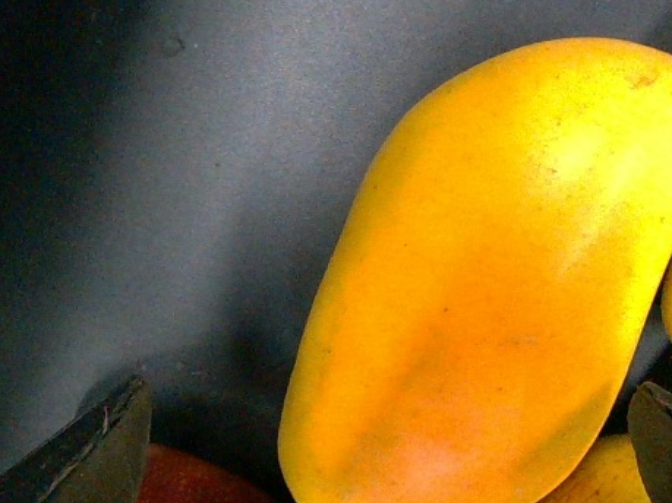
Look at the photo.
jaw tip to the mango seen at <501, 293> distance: 0.027 metres
